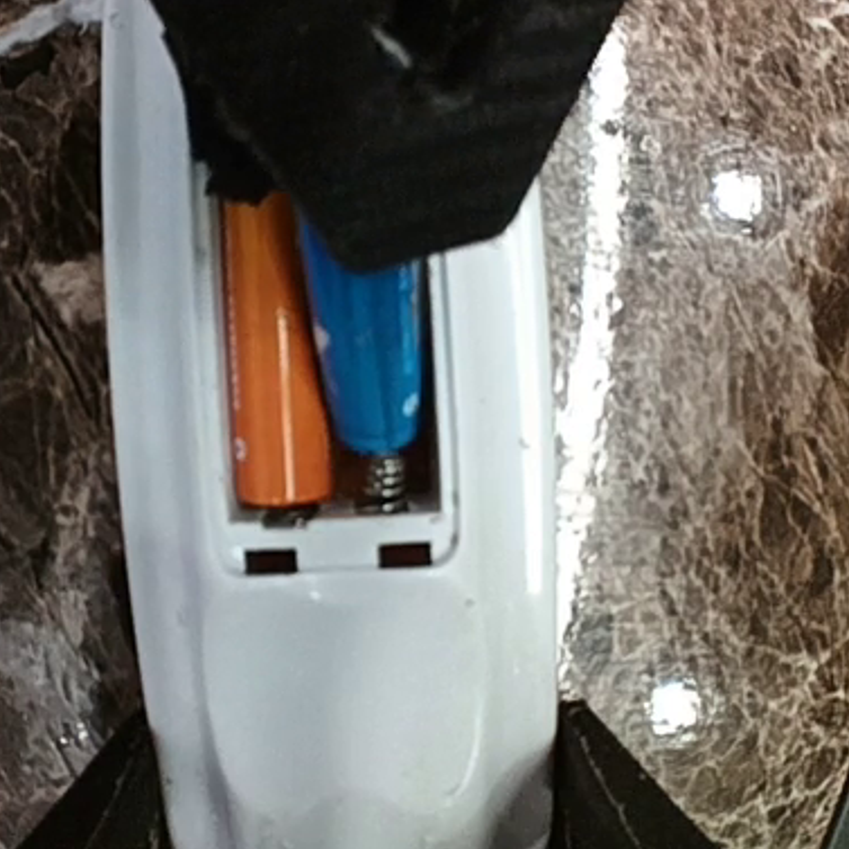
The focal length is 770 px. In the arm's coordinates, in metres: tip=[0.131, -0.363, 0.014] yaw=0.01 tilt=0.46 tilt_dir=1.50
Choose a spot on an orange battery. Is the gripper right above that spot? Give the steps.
Orange battery: pixel (280, 413)
Going straight down, the gripper lands at: (362, 745)
Offset right in the picture ≈ -0.009 m
Offset up in the picture ≈ 0.045 m
Picture right, in the arm's axes = (cos(yaw), sin(yaw)) = (cos(0.01), sin(0.01)) = (1.000, 0.010)
Picture up, in the arm's axes = (-sin(yaw), cos(yaw)) = (-0.010, 1.000)
Move = offset right × picture right + offset up × picture up = -0.009 × (1.000, 0.010) + 0.045 × (-0.010, 1.000) = (-0.009, 0.045) m
Target = tip + move = (0.131, -0.363) + (-0.009, 0.045) = (0.122, -0.318) m
Length of the move = √((-0.009)² + 0.045²) = 0.046 m
Lined up (within 0.02 m)? 0.046 ≥ 0.02, so no
